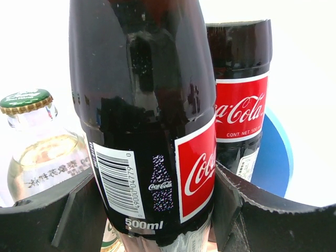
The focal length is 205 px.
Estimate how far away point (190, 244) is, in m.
0.105
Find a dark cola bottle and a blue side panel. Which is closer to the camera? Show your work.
Dark cola bottle: pixel (153, 131), depth ≈ 6.9 cm
Blue side panel: pixel (276, 158), depth ≈ 21.7 cm
Depths: 6.9 < 21.7
Closer to the camera: dark cola bottle
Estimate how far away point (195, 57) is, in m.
0.071
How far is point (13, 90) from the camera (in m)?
0.384
